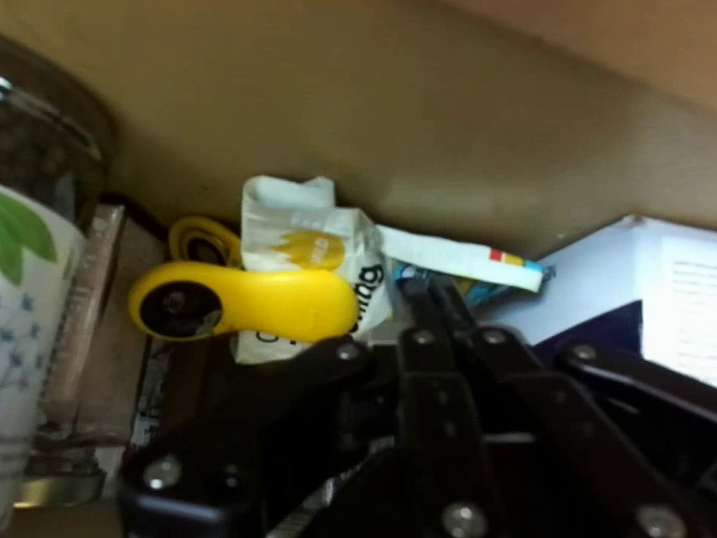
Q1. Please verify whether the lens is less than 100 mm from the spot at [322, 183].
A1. no

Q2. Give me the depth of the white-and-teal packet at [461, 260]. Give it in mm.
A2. About 166 mm from the camera.

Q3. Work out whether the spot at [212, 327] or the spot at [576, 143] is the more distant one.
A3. My answer is the spot at [212, 327].

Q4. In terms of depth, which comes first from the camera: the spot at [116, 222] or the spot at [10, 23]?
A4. It's the spot at [10, 23].

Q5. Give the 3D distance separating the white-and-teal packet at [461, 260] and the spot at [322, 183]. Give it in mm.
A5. Roughly 50 mm in a straight line.

